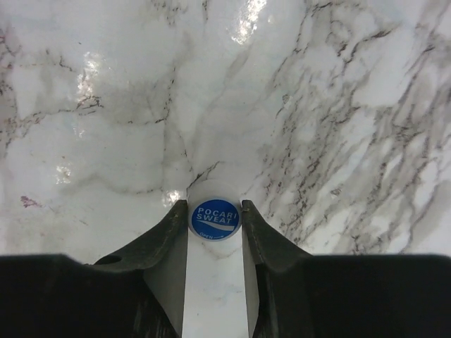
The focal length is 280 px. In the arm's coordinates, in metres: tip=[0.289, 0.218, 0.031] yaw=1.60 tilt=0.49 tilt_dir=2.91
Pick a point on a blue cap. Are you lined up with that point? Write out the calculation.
Blue cap: pixel (215, 219)
Spot straight below the gripper: (216, 207)
Gap right in the image ≈ -0.001 m
Gap up in the image ≈ 0.001 m
Image right, in the arm's axes = (cos(yaw), sin(yaw)) = (cos(1.60), sin(1.60)) = (-0.029, 1.000)
Image up, in the arm's axes = (-sin(yaw), cos(yaw)) = (-1.000, -0.029)
Move = gap right × image right + gap up × image up = -0.001 × (-0.029, 1.000) + 0.001 × (-1.000, -0.029) = (-0.001, -0.001) m
New position = tip + move = (0.289, 0.218) + (-0.001, -0.001) = (0.288, 0.217) m
Length of the move = √((-0.001)² + (-0.001)²) = 0.001 m
Lined up (within 0.02 m)? 0.001 < 0.02, so yes
